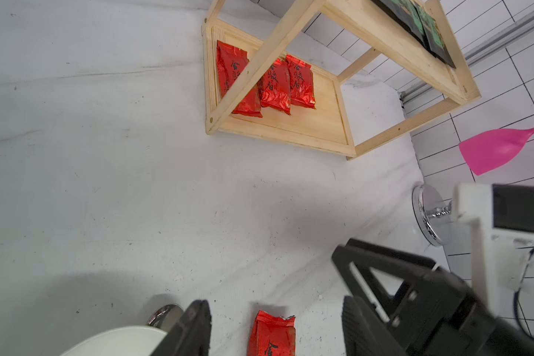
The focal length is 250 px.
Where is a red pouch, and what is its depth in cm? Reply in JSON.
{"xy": [271, 345], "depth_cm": 26.8}
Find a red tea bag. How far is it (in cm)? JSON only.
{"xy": [300, 69], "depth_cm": 43.3}
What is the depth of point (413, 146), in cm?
73.3
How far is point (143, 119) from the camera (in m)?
0.29
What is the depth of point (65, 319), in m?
0.20
